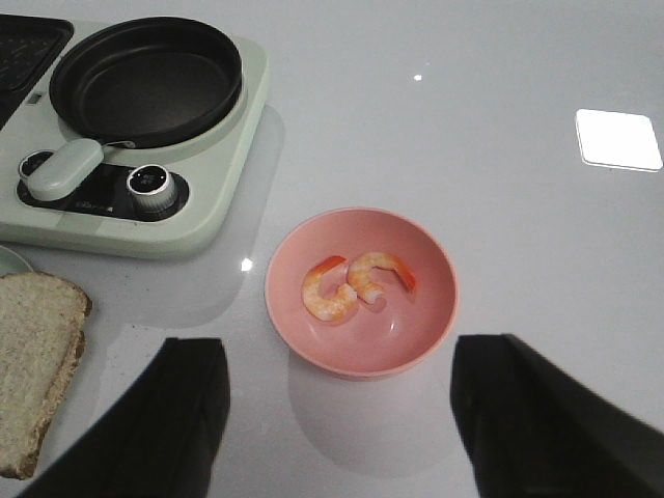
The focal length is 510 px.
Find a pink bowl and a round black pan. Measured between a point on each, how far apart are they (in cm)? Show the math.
Pink bowl: at (386, 336), depth ≈ 38.5 cm
Round black pan: at (150, 82), depth ≈ 48.4 cm
Gap across the image ≈ 30.5 cm
Depth gap = 48.4 - 38.5 = 9.9 cm
Straight-line distance = √(gap across the image² + depth gap²) = √(30.5² + 9.9²) = 32.1 cm
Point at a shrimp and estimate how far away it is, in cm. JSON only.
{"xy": [326, 308], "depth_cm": 39.2}
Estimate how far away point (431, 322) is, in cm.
36.4
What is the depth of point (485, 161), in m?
0.503
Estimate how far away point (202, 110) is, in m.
0.460
